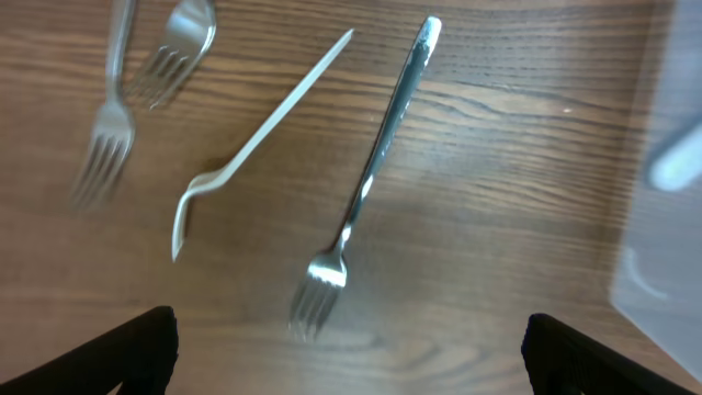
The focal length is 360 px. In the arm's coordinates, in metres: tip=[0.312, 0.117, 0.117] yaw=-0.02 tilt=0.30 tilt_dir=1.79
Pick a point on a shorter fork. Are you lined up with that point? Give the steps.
Shorter fork: pixel (167, 69)
Going straight down, the gripper lands at: (364, 221)
Gap right in the picture ≈ -0.118 m
Gap up in the picture ≈ 0.089 m
Picture right, in the arm's axes = (cos(yaw), sin(yaw)) = (cos(-0.02), sin(-0.02)) = (1.000, -0.020)
Picture up, in the arm's axes = (-sin(yaw), cos(yaw)) = (0.020, 1.000)
Move = gap right × picture right + gap up × picture up = -0.118 × (1.000, -0.020) + 0.089 × (0.020, 1.000) = (-0.116, 0.091) m
New position = tip + move = (0.312, 0.117) + (-0.116, 0.091) = (0.196, 0.208) m
Length of the move = √((-0.116)² + 0.091²) = 0.147 m
Lined up (within 0.02 m)? 0.147 ≥ 0.02, so no
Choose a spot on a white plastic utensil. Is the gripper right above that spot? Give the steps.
White plastic utensil: pixel (208, 181)
Going straight down, the gripper lands at: (364, 221)
Gap right in the picture ≈ -0.095 m
Gap up in the picture ≈ 0.022 m
Picture right, in the arm's axes = (cos(yaw), sin(yaw)) = (cos(-0.02), sin(-0.02)) = (1.000, -0.020)
Picture up, in the arm's axes = (-sin(yaw), cos(yaw)) = (0.020, 1.000)
Move = gap right × picture right + gap up × picture up = -0.095 × (1.000, -0.020) + 0.022 × (0.020, 1.000) = (-0.095, 0.024) m
New position = tip + move = (0.312, 0.117) + (-0.095, 0.024) = (0.217, 0.141) m
Length of the move = √((-0.095)² + 0.024²) = 0.098 m
Lined up (within 0.02 m)? 0.098 ≥ 0.02, so no
